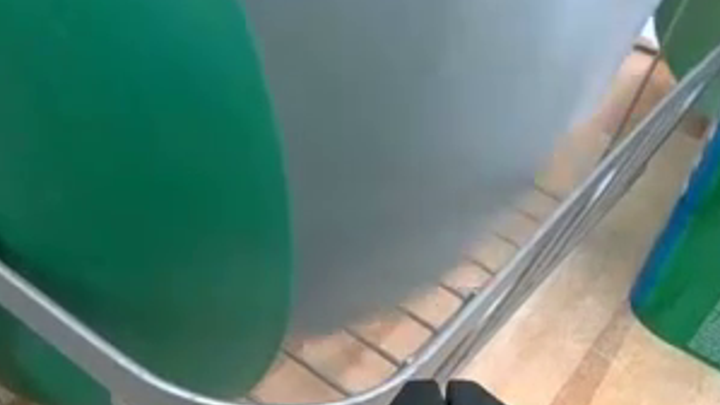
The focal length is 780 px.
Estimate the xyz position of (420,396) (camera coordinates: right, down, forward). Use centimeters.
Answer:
(0.7, 2.4, 9.6)

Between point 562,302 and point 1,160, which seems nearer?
point 1,160

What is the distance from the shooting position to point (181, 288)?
14.6 cm

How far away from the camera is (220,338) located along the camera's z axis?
0.158 metres

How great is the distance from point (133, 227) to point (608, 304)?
0.330 m

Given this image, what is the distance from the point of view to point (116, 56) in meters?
0.118

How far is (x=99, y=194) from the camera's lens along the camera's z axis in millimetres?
132

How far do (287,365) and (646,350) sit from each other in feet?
0.607

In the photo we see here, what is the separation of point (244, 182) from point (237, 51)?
23 mm

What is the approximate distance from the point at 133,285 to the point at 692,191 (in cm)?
30.5

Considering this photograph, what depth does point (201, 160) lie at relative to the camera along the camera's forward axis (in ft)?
0.421

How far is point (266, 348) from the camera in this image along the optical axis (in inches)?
6.55

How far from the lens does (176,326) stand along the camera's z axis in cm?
15.3

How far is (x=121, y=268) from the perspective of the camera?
0.143m

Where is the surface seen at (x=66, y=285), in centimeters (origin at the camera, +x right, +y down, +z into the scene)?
(-5.7, 1.6, 14.8)

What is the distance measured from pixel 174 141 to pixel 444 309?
272 mm

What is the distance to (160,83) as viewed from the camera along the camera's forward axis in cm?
12.0

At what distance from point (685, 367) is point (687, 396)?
0.020 meters

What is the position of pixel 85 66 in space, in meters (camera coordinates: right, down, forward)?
(-0.041, -0.020, 0.119)
